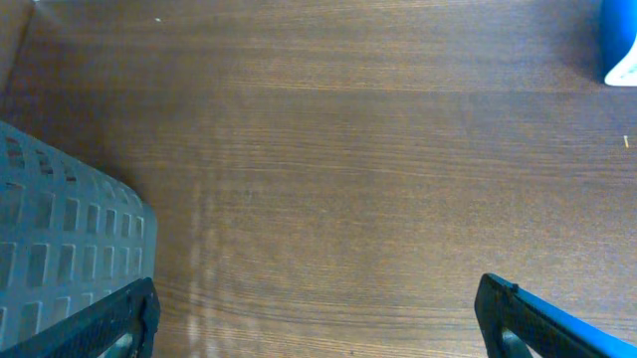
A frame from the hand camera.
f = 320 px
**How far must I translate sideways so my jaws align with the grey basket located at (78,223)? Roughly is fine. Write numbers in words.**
left by seven inches

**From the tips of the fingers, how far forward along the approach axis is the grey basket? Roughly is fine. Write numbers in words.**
five inches

